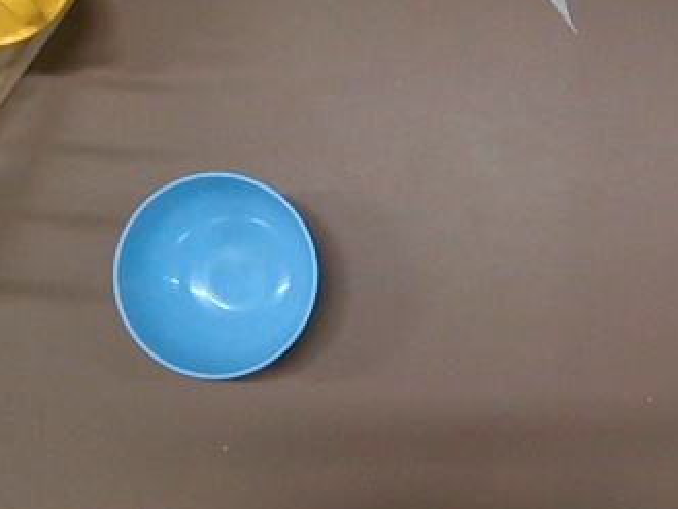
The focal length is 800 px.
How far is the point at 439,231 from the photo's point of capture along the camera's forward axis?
1.843 feet

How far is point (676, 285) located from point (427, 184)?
0.189m

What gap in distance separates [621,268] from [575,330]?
5.4cm

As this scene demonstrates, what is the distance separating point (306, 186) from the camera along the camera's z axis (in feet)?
1.901

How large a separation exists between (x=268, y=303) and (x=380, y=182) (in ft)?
0.378

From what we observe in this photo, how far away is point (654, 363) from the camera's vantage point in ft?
1.749

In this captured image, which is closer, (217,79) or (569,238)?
(569,238)

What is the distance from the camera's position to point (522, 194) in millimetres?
552

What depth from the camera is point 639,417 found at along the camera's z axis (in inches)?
21.05

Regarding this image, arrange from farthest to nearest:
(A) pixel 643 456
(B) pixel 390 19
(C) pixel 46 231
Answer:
(C) pixel 46 231, (B) pixel 390 19, (A) pixel 643 456

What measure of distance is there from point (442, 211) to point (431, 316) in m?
0.075

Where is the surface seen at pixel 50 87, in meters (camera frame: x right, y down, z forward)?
(-0.206, -0.122, 0.614)

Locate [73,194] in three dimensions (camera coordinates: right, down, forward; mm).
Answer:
(-188, -44, 610)

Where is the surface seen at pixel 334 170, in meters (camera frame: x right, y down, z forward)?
(-0.001, -0.060, 0.576)

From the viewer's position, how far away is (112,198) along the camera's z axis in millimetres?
605

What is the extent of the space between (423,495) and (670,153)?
297 mm

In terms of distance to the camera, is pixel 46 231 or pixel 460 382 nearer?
pixel 460 382

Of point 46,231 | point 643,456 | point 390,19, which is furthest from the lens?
point 46,231

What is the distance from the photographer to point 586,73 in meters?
0.544

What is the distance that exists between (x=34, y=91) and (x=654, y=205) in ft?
1.490

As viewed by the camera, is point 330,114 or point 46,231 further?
point 46,231

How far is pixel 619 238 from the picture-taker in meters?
0.539

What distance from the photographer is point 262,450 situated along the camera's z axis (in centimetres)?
58.3
